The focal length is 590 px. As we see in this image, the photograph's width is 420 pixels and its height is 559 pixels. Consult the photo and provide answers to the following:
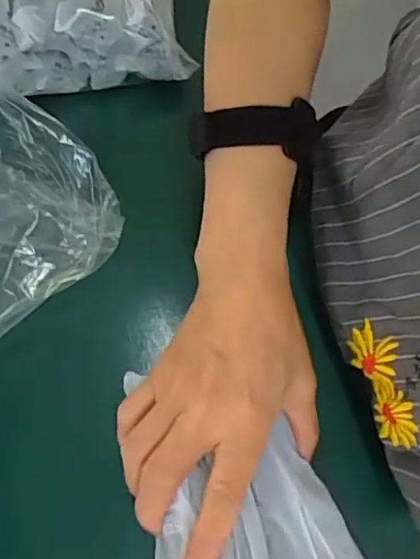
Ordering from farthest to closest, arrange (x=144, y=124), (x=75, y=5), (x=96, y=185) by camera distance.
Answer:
(x=144, y=124), (x=75, y=5), (x=96, y=185)

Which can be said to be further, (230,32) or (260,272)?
(230,32)

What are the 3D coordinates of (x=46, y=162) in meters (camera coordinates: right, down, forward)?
(-0.094, -0.067, 0.329)

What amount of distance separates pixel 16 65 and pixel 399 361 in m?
0.312

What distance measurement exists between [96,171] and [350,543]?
0.235 metres

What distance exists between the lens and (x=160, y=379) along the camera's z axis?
322 mm

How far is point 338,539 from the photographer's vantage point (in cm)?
30.6

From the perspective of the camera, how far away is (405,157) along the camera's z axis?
24.3 centimetres

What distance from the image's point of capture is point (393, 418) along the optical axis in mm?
304

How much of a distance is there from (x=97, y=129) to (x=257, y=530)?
0.320 meters

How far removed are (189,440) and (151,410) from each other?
2.6 cm

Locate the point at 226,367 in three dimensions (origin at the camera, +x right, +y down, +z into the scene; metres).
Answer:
(0.008, 0.044, 0.305)

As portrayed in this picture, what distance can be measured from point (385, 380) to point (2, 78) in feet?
1.037

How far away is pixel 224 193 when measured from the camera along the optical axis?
0.313 metres

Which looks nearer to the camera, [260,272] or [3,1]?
[260,272]

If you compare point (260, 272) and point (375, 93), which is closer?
point (260, 272)

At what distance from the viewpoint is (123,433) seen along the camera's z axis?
319mm

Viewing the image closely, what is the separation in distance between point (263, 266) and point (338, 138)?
0.091 m

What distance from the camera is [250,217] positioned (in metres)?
0.308

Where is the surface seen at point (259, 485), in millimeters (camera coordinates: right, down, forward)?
(25, 104, 311)

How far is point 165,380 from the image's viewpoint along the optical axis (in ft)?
1.046

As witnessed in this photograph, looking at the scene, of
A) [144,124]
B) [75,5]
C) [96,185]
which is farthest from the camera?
[144,124]

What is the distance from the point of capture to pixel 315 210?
354 mm
